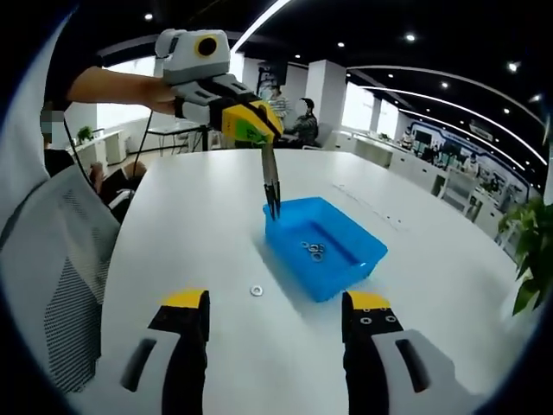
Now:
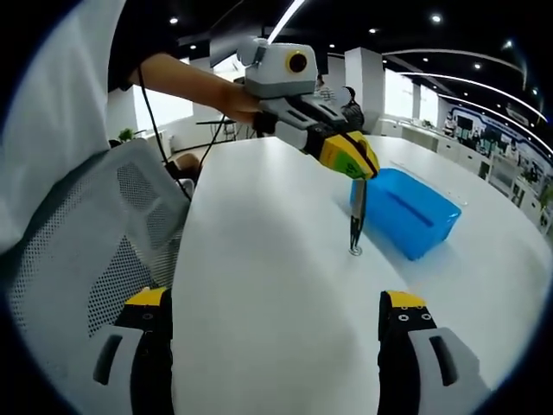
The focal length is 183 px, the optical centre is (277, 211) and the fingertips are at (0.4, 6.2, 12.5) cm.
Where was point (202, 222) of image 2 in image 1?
[127, 249]
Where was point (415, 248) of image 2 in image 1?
[325, 289]
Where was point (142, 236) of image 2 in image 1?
[80, 259]
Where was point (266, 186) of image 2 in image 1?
[197, 204]
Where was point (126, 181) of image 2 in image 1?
[64, 207]
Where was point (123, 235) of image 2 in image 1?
[66, 258]
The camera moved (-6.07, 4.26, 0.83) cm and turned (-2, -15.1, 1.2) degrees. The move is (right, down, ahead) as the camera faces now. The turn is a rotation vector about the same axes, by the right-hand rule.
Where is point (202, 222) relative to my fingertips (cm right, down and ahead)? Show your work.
In image 1: (127, 249)
Lens distortion: too large to triangulate
Estimated depth ≈ 26.1 cm
Right of the camera ≈ -11.3 cm
Down from the camera ≈ 1.7 cm
From the fingertips = (right, down, depth) - fingertips = (-11.3, 1.7, 26.1) - (0.4, 6.2, 12.5) = (-11.7, -4.5, 13.6) cm
Between the fingers? no
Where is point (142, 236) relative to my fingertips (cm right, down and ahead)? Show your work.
In image 1: (80, 259)
Lens distortion: too large to triangulate
Estimated depth ≈ 19.4 cm
Right of the camera ≈ -18.1 cm
Down from the camera ≈ 3.4 cm
From the fingertips = (right, down, depth) - fingertips = (-18.1, 3.4, 19.4) - (0.4, 6.2, 12.5) = (-18.5, -2.8, 6.9) cm
Between the fingers? no
